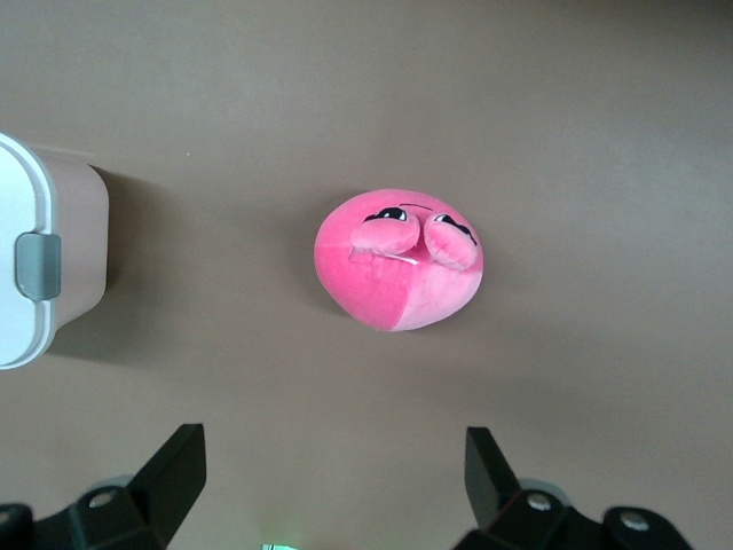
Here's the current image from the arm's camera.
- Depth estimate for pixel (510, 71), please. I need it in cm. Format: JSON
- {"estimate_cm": 51.7}
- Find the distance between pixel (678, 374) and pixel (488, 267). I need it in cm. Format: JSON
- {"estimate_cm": 29.9}
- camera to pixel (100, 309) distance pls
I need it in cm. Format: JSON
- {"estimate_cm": 59.3}
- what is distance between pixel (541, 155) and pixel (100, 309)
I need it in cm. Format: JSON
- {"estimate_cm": 60.6}
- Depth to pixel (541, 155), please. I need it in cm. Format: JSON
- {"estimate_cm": 53.6}
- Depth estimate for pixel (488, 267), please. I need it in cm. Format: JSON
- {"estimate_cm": 56.7}
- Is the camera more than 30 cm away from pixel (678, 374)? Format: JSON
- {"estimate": true}
